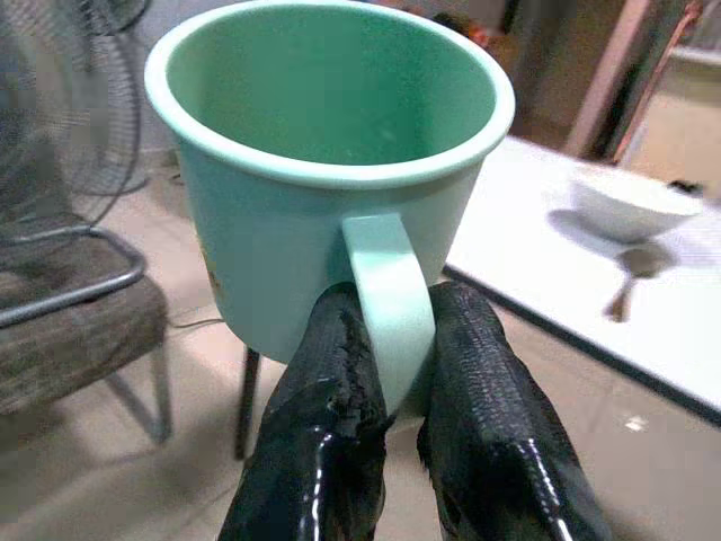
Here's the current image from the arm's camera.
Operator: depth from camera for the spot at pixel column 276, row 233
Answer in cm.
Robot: The spot at pixel column 276, row 233 sits about 9.0cm away.
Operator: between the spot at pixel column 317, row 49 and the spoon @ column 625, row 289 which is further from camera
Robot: The spoon @ column 625, row 289 is further.
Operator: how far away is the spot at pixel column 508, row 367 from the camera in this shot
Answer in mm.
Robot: I'd estimate 63mm.
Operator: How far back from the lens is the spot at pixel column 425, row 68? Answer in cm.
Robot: Estimated at 12.6cm.
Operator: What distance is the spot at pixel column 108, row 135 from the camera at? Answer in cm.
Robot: 65.1cm or so.
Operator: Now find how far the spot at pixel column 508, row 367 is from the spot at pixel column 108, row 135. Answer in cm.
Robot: 72.8cm or so.
